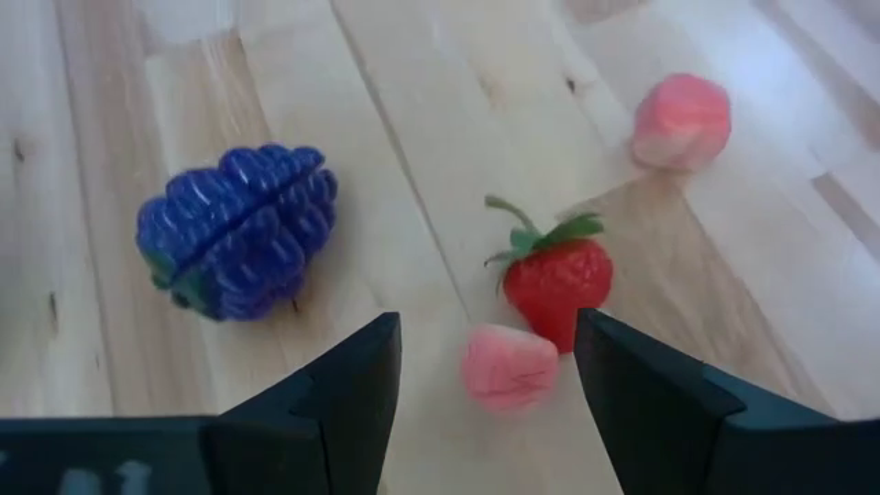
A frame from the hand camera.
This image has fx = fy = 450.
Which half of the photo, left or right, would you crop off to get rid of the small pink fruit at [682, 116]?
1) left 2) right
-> 2
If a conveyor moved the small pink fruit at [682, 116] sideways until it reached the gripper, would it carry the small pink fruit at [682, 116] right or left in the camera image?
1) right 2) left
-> 2
